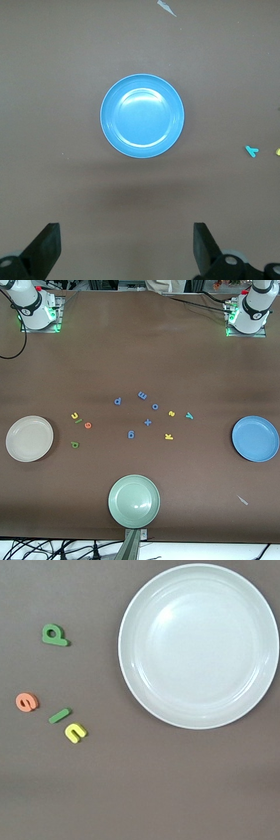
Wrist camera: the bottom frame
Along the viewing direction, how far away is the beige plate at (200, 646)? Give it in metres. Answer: 0.489 metres
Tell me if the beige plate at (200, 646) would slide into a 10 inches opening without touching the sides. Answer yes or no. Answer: yes
